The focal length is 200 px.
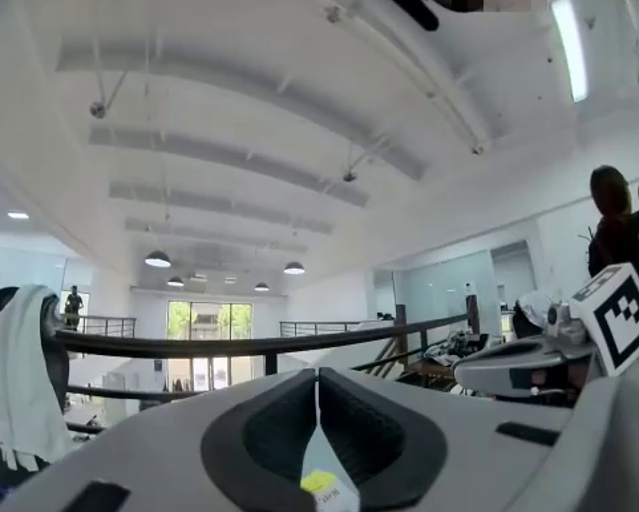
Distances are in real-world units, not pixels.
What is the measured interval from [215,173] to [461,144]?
4.446 metres

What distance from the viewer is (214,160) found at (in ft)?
9.905

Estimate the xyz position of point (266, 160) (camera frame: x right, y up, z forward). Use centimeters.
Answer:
(-95.6, 175.7, 344.8)

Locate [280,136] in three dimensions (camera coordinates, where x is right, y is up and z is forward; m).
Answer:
(-0.601, 1.912, 2.946)

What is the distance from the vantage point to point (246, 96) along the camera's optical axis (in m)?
1.998

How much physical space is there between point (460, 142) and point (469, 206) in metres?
1.099

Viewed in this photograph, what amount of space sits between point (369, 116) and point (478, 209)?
2.269 metres

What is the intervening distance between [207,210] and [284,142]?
2367 mm

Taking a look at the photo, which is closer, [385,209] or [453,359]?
[453,359]

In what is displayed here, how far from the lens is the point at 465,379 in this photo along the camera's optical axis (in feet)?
0.467

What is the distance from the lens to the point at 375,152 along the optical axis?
298.0cm

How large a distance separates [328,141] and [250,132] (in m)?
1.245

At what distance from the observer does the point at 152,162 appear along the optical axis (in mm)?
2841

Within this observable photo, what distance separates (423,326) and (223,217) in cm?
479.1

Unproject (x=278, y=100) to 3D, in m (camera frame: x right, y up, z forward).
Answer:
(-0.495, 1.929, 2.142)

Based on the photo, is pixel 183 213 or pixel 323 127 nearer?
pixel 323 127

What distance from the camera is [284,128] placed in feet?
9.169

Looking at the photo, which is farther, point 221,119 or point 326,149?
point 326,149

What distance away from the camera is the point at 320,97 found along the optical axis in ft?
7.495

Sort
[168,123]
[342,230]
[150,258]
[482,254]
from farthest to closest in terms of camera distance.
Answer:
[342,230] → [482,254] → [150,258] → [168,123]

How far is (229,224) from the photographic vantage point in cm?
498.0

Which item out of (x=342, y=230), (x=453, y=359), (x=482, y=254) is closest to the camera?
(x=453, y=359)

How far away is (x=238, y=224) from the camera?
16.584 ft
